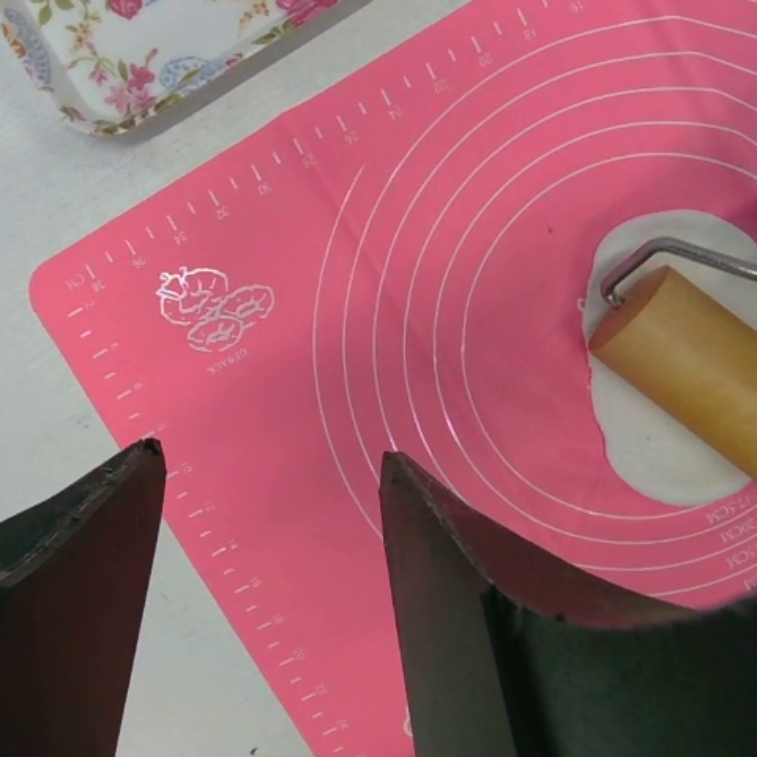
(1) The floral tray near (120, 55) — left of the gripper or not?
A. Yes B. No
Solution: A.
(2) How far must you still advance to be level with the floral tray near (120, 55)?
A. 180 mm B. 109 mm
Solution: A.
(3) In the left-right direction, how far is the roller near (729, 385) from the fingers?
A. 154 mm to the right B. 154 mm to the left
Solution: A.
